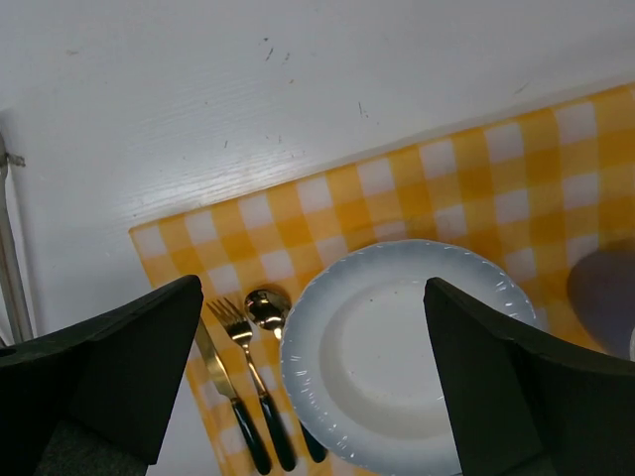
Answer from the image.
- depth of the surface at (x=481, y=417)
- The image puts the surface at (x=481, y=417) at a depth of 9.2 cm.
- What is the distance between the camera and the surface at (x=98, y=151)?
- The camera is separated from the surface at (x=98, y=151) by 33.8 cm.
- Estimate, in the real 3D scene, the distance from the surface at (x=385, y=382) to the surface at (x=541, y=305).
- distance from the surface at (x=385, y=382) to the surface at (x=541, y=305) is roughly 14.6 cm
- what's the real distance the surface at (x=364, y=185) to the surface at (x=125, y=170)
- The distance of the surface at (x=364, y=185) from the surface at (x=125, y=170) is about 21.0 cm.
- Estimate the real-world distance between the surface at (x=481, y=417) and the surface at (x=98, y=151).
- The actual distance between the surface at (x=481, y=417) and the surface at (x=98, y=151) is close to 36.1 cm.
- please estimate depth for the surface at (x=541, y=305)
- Looking through the camera, the surface at (x=541, y=305) is about 31.9 cm away.
